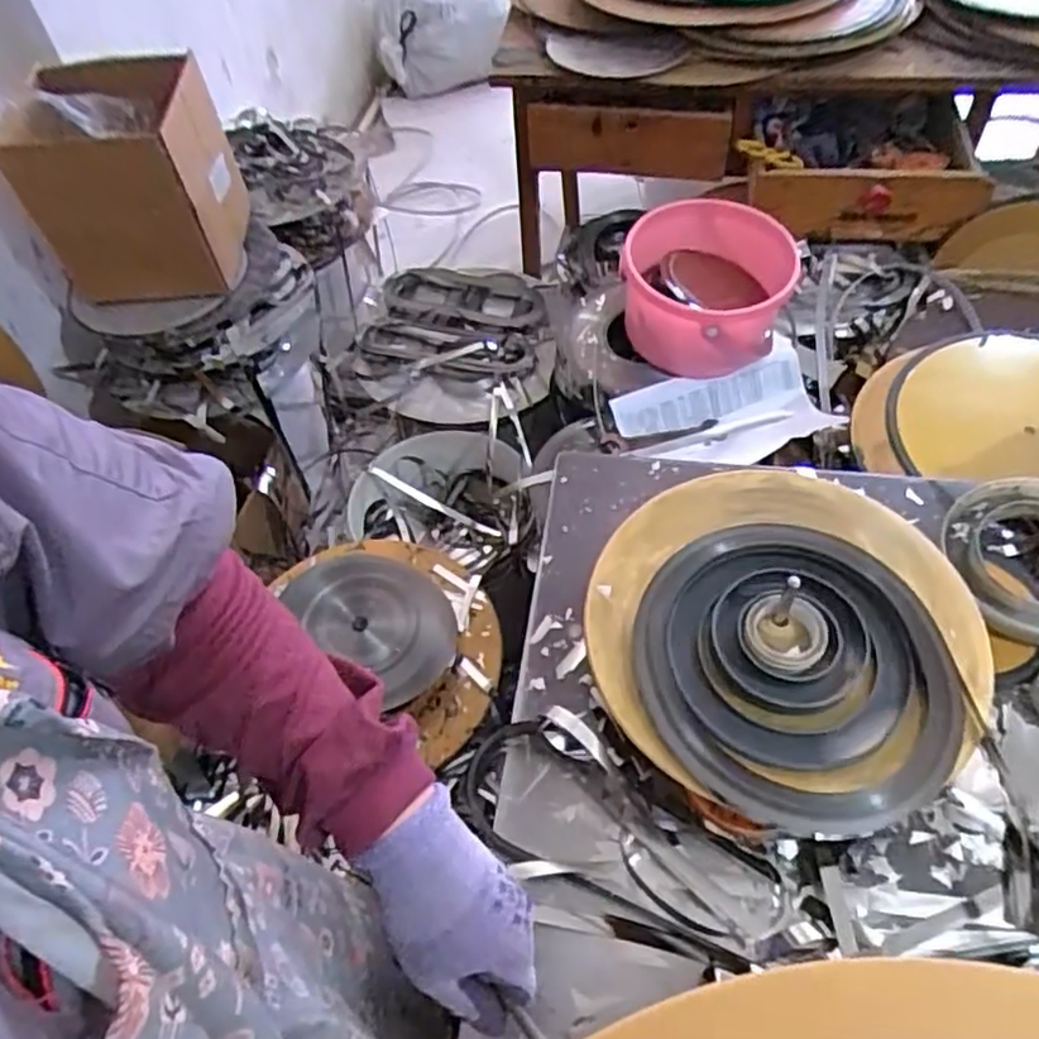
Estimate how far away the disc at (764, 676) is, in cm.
58.0
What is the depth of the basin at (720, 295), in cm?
99.3
